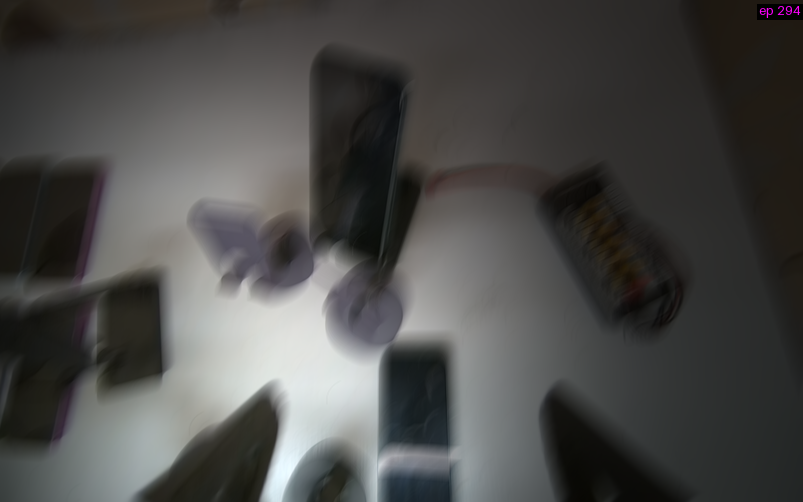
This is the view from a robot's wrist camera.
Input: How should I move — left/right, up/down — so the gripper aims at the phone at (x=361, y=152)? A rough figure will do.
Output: Left by 0.04 m, up by 0.05 m
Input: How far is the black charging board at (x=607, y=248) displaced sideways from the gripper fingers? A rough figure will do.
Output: Right by 0.20 m
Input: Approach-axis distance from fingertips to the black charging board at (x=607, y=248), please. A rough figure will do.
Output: 0.19 m
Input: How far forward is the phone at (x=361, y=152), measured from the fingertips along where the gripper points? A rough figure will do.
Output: 0.16 m
